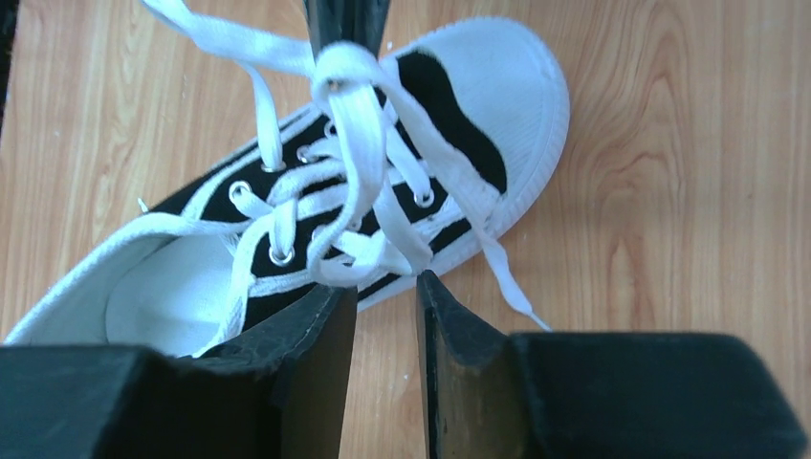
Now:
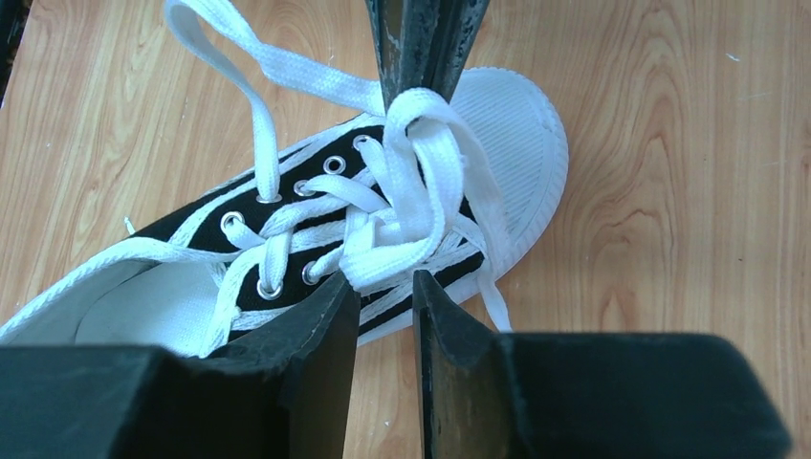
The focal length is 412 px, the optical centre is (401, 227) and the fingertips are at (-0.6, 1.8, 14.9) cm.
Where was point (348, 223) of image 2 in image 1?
[352, 185]
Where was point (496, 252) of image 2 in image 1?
[500, 205]
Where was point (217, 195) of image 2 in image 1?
[223, 167]
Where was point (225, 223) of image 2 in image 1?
[233, 193]
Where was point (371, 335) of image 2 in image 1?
[384, 293]
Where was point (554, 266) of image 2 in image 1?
[560, 215]
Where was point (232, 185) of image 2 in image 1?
[237, 157]
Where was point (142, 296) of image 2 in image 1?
[164, 270]
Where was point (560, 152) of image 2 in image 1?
[561, 100]
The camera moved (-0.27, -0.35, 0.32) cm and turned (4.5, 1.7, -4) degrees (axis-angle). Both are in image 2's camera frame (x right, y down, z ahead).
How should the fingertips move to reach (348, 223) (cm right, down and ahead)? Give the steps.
In image 1: (352, 185)
Lens distortion: small
With the camera's turn undone = (352, 185) rotated by (-4.5, -1.7, 4) degrees = (342, 214)
Disparity in y = 214 - 223 = -9 px, too small to triangulate
Depth ~ 15.3 cm
Right of the camera = (x - centre x) * depth / focal length = (348 - 401) * 15.3 / 412 = -2.0 cm
Down from the camera = (y - centre y) * depth / focal length = (223 - 227) * 15.3 / 412 = -0.1 cm
From the fingertips = (right, down, depth) - fingertips = (-2.0, -0.1, 15.3) - (-0.6, 1.8, 14.9) = (-1.4, -1.9, 0.4) cm
Between the fingers? no
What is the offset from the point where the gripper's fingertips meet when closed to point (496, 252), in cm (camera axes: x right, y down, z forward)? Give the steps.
In image 1: (500, 205)
Lens distortion: small
With the camera's turn undone = (500, 205) rotated by (-4.5, -1.7, 4) degrees = (487, 244)
Disparity in x = 487 - 496 = -9 px, too small to triangulate
Depth ~ 16.2 cm
Right of the camera = (x - centre x) * depth / focal length = (496 - 401) * 16.2 / 412 = 3.7 cm
Down from the camera = (y - centre y) * depth / focal length = (252 - 227) * 16.2 / 412 = 1.0 cm
From the fingertips = (right, down, depth) - fingertips = (3.7, 1.0, 16.2) - (-0.6, 1.8, 14.9) = (4.3, -0.8, 1.3) cm
Between the fingers? maybe
